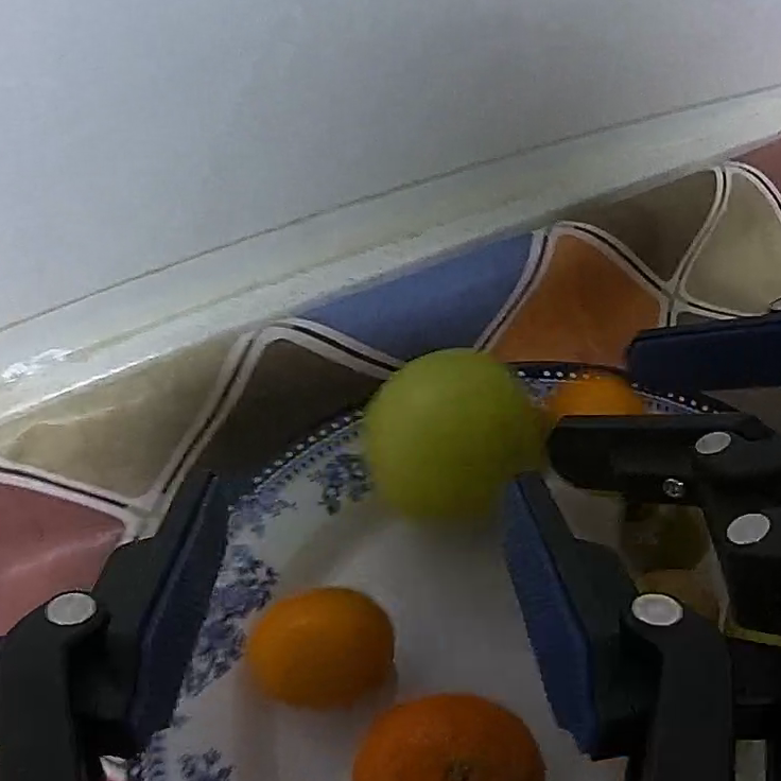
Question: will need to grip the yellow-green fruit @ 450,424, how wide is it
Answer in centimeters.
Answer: Somewhere near 4.4 centimeters.

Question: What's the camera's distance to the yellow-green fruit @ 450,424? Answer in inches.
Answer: It's about 6.0 inches away.

